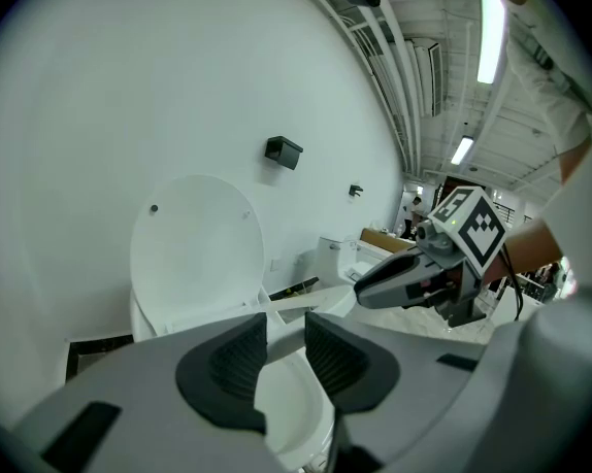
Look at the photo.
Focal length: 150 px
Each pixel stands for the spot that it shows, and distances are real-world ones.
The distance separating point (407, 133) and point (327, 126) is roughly 215.7cm.
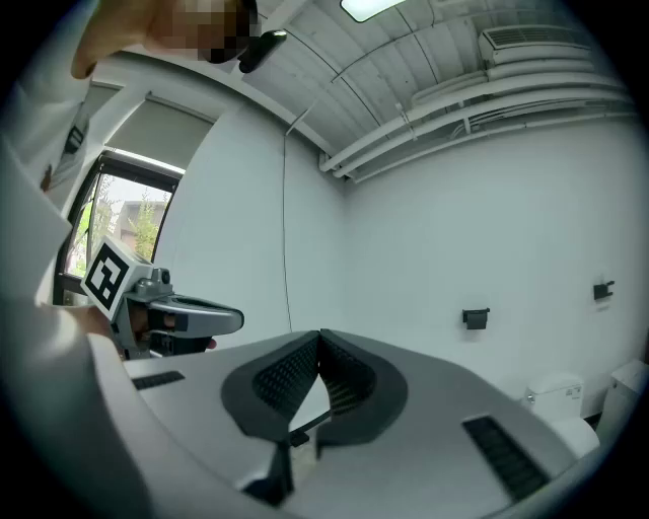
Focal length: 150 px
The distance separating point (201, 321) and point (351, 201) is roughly 191.3cm.
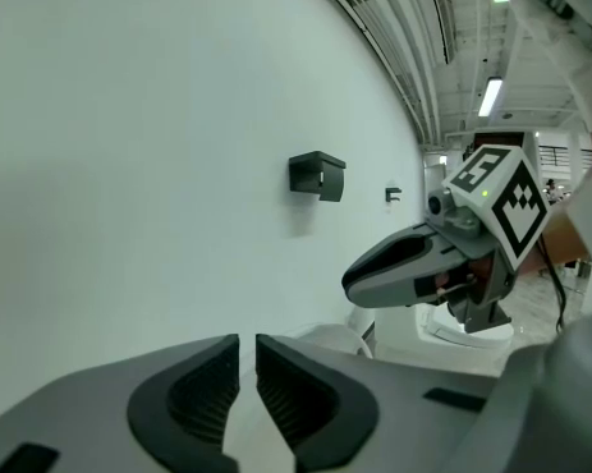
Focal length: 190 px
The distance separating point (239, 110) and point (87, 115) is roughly 32.7cm.
